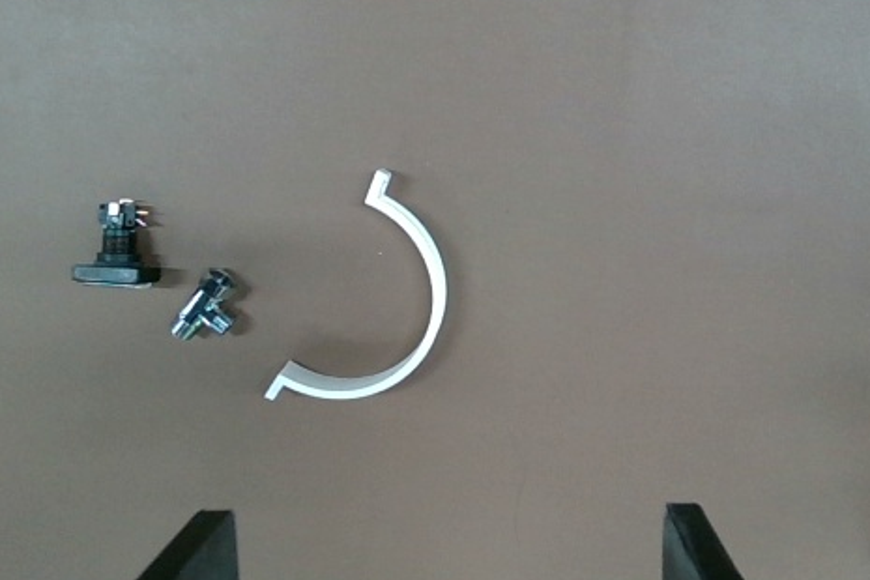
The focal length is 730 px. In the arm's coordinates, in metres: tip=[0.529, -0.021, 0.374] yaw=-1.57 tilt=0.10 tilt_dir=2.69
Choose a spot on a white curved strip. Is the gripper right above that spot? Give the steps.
White curved strip: at (296, 377)
Spot straight below the gripper: (508, 241)
Offset right in the picture ≈ -0.161 m
Offset up in the picture ≈ -0.100 m
Picture right, in the arm's axes = (cos(yaw), sin(yaw)) = (cos(-1.57), sin(-1.57)) = (0.001, -1.000)
Picture up, in the arm's axes = (-sin(yaw), cos(yaw)) = (1.000, 0.001)
Move = offset right × picture right + offset up × picture up = -0.161 × (0.001, -1.000) + (-0.100) × (1.000, 0.001) = (-0.100, 0.161) m
Goal = tip + move = (0.529, -0.021) + (-0.100, 0.161) = (0.429, 0.140) m
Length of the move = √((-0.100)² + 0.161²) = 0.190 m
Lined up (within 0.02 m)? 0.190 ≥ 0.02, so no
